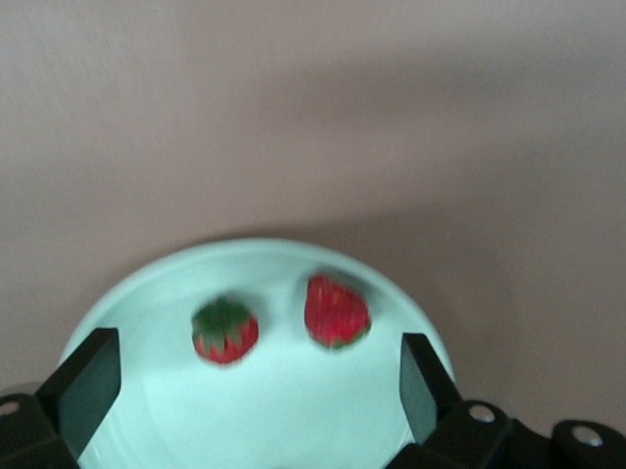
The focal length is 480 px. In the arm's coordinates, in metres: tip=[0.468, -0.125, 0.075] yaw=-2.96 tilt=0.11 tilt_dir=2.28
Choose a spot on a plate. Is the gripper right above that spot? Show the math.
Plate: pixel (152, 420)
Spot straight below the gripper: (261, 277)
Offset right in the image ≈ -0.062 m
Offset up in the image ≈ -0.083 m
Image right, in the arm's axes = (cos(yaw), sin(yaw)) = (cos(-2.96), sin(-2.96)) = (-0.984, -0.181)
Image up, in the arm's axes = (-sin(yaw), cos(yaw)) = (0.181, -0.984)
Move = offset right · image right + offset up · image up = -0.062 · (-0.984, -0.181) + (-0.083) · (0.181, -0.984) = (0.046, 0.093) m
New position = tip + move = (0.468, -0.125) + (0.046, 0.093) = (0.514, -0.032) m
Length of the move = √(0.046² + 0.093²) = 0.104 m
Lined up (within 0.02 m)? 0.104 ≥ 0.02, so no
